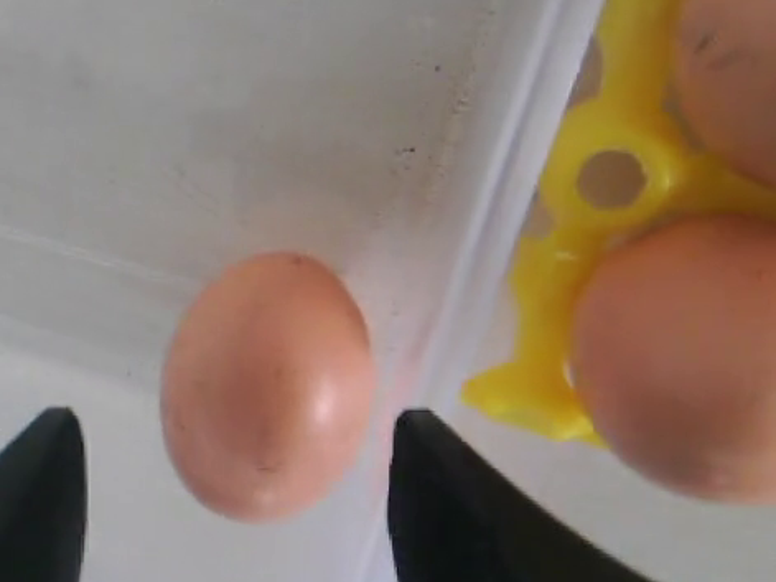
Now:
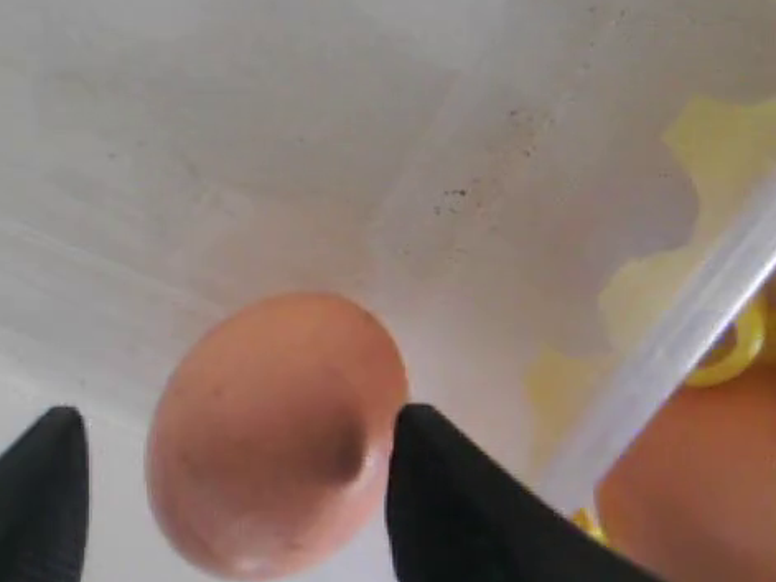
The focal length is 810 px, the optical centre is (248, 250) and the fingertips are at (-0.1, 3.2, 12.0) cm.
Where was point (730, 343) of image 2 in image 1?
[639, 179]
